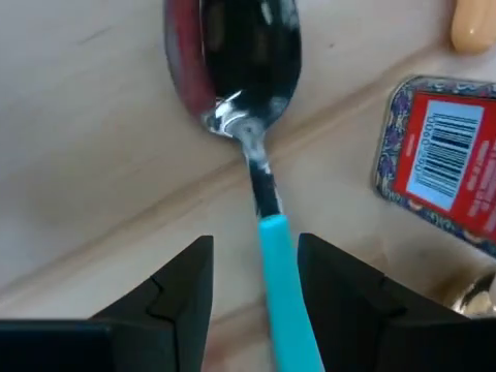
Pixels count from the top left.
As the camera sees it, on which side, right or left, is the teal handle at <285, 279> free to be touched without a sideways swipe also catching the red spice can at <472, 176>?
Left.
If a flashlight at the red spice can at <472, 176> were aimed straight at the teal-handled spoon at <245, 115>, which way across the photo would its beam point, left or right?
Left.
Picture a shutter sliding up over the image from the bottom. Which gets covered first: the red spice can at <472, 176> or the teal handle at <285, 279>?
The teal handle.
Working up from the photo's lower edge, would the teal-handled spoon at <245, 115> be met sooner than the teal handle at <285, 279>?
No.
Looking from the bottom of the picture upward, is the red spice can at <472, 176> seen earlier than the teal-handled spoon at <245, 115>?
Yes.
